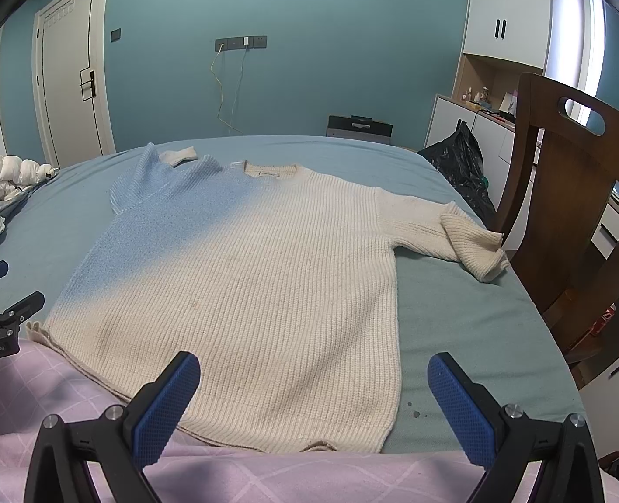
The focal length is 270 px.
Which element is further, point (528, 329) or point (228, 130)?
point (228, 130)

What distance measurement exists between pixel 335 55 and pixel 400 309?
178.3cm

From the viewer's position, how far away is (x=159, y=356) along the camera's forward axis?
0.868 ft

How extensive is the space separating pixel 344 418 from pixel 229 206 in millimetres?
412

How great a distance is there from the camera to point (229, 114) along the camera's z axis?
1.60 meters

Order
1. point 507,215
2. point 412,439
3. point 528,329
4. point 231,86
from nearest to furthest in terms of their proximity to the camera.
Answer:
point 412,439 → point 528,329 → point 507,215 → point 231,86

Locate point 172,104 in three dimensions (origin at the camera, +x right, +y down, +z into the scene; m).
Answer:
(-0.922, -1.023, 1.465)

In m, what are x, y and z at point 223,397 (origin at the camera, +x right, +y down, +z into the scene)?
(-0.091, 0.150, 0.241)

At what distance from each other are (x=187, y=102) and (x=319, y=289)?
1.76 m

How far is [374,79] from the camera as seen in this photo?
1577 mm

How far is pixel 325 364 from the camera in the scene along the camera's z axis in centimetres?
27.9

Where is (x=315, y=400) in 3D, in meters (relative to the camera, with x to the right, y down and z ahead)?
(0.006, 0.154, 0.248)

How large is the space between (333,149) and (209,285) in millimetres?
594

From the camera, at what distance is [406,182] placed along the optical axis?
0.65 m

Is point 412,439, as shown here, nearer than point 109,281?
Yes

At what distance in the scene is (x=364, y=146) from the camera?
81.7 centimetres

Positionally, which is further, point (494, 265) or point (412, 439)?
point (494, 265)

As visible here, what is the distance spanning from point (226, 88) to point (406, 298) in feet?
5.74

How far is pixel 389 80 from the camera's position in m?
1.58

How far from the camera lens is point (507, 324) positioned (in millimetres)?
338

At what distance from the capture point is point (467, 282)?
410mm

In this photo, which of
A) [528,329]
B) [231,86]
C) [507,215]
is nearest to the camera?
[528,329]
